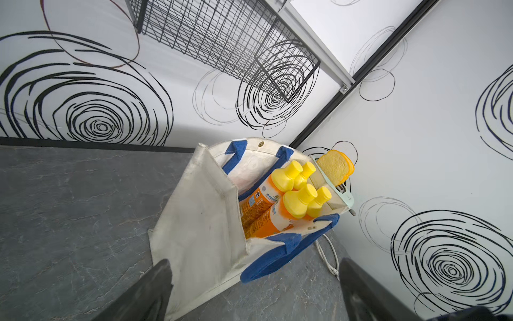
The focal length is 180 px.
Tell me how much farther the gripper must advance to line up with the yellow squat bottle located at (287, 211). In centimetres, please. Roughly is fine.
The remaining forward travel before the fingers are even with the yellow squat bottle located at (287, 211) is 21 centimeters.
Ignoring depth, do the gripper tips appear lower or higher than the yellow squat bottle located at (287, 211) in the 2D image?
In the 2D image, the gripper tips appear lower than the yellow squat bottle located at (287, 211).
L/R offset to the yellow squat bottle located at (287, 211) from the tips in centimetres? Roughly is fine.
The lateral move that lines the hand up with the yellow squat bottle located at (287, 211) is 6 centimeters to the right.
